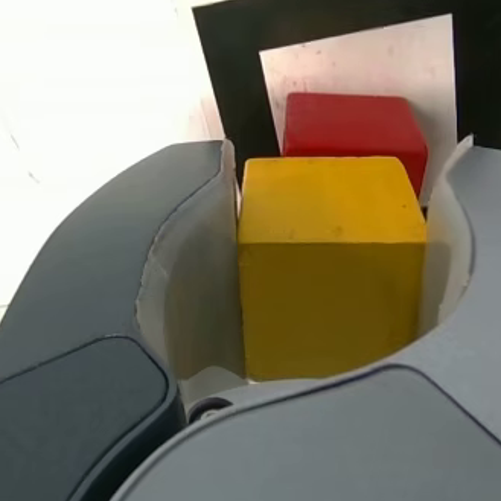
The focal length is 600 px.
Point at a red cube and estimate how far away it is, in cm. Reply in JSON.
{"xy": [355, 121], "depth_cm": 18.3}
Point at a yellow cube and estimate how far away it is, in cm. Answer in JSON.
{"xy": [332, 271], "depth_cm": 11.8}
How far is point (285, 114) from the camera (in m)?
0.208
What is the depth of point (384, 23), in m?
0.189
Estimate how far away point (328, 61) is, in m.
0.196
